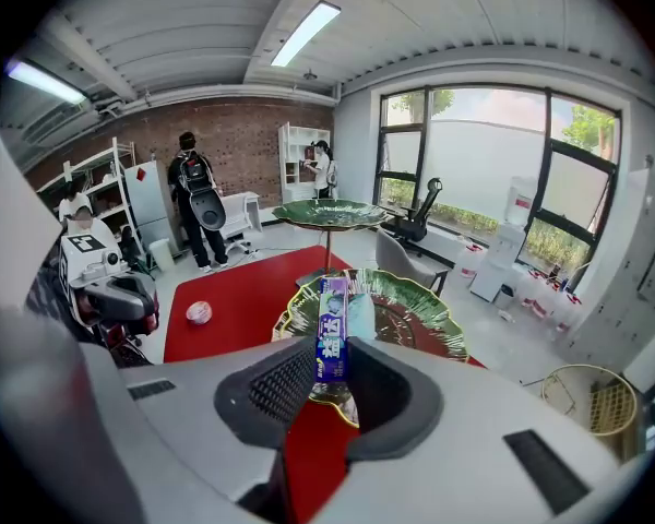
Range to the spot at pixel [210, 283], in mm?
518
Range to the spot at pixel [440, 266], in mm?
2071
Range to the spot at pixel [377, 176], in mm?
3018
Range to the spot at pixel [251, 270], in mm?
593
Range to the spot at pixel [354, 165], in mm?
3065
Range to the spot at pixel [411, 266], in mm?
822
